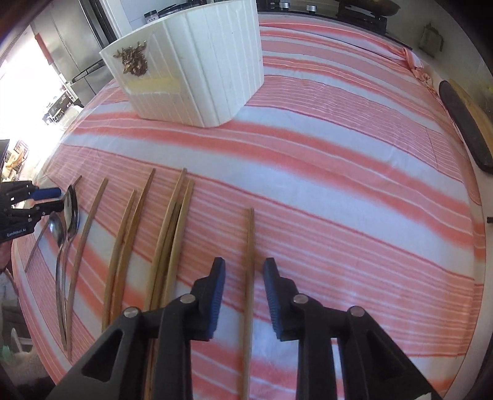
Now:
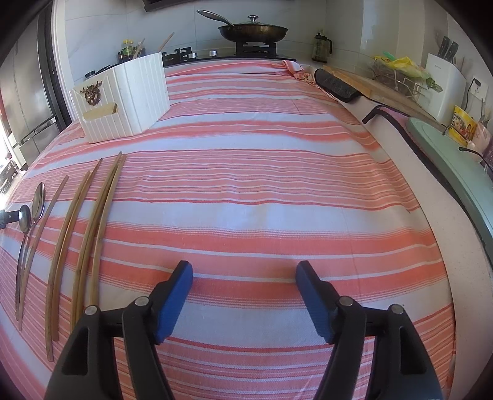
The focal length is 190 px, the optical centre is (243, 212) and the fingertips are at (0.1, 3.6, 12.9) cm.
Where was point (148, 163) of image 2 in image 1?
[233, 219]
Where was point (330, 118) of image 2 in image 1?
[464, 193]
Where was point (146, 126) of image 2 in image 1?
[228, 116]
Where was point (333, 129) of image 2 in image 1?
[465, 221]
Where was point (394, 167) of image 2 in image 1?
out of view
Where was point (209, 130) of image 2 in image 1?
[331, 171]
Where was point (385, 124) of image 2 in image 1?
out of view
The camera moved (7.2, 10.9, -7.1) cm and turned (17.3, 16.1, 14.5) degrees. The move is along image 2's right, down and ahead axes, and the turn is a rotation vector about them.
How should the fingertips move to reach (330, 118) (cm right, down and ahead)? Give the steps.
Match in image 1: (464, 193)
Lens distortion: too large to triangulate
Estimated depth ≈ 24.9 cm
Right of the camera ≈ 13.8 cm
Down from the camera ≈ -15.0 cm
From the fingertips = (right, down, depth) − fingertips = (13.8, -15.0, 24.9) − (0.1, 3.6, 12.9) = (13.7, -18.6, 12.0) cm
If I closed now, would that point be between the fingertips? no
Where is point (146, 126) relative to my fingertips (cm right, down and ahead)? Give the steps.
Match in image 1: (228, 116)
Lens distortion: too large to triangulate
Estimated depth ≈ 25.3 cm
Right of the camera ≈ -15.5 cm
Down from the camera ≈ -13.9 cm
From the fingertips = (right, down, depth) − fingertips = (-15.5, -13.9, 25.3) − (0.1, 3.6, 12.9) = (-15.6, -17.5, 12.4) cm
If I closed now, would that point be between the fingertips? no
